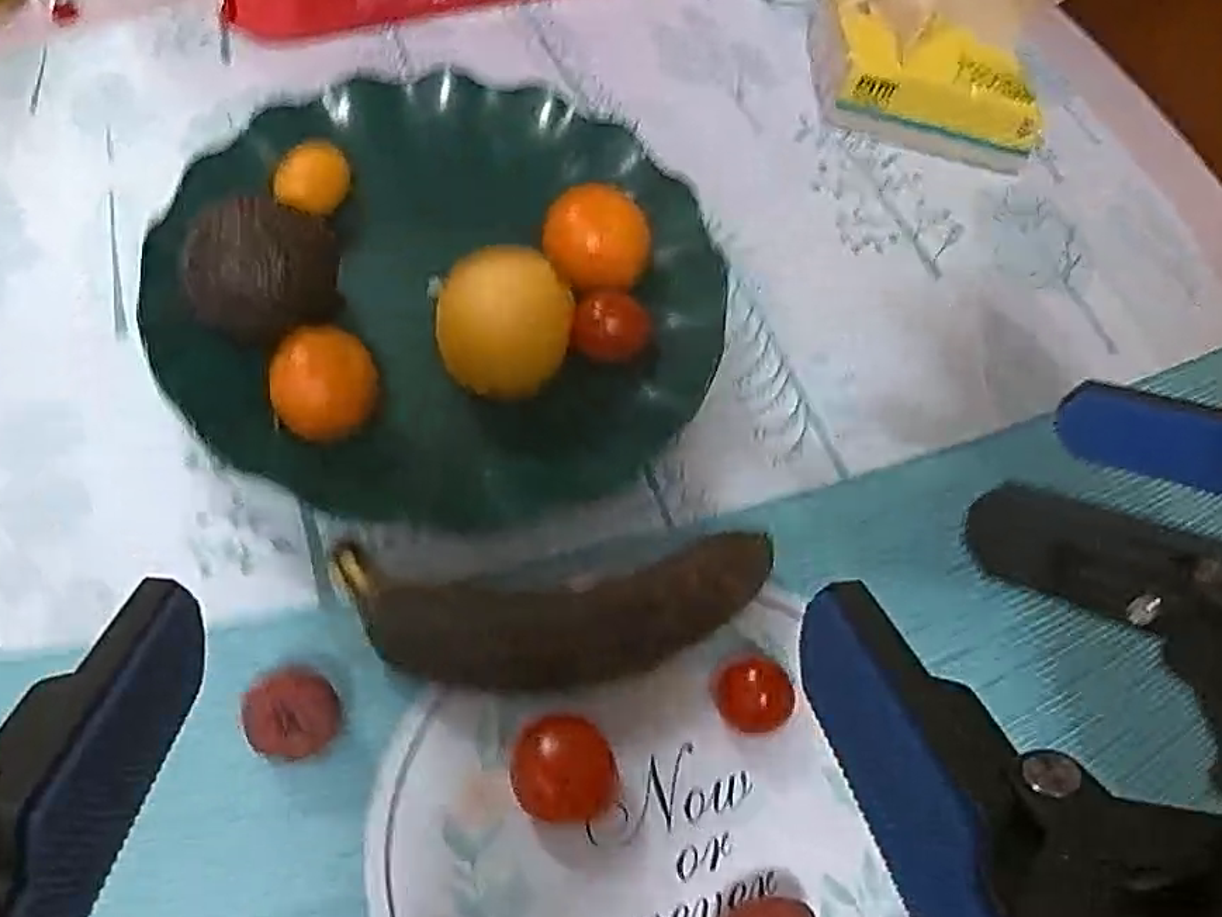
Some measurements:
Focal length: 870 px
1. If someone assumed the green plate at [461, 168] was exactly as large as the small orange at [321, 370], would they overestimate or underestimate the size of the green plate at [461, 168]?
underestimate
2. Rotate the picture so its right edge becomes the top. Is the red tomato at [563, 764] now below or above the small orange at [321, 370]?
above
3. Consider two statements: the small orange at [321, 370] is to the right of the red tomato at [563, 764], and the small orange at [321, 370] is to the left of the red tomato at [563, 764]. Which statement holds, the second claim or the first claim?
the second claim
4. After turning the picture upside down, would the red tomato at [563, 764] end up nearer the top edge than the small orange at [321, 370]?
yes
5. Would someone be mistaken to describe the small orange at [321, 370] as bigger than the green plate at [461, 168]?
yes
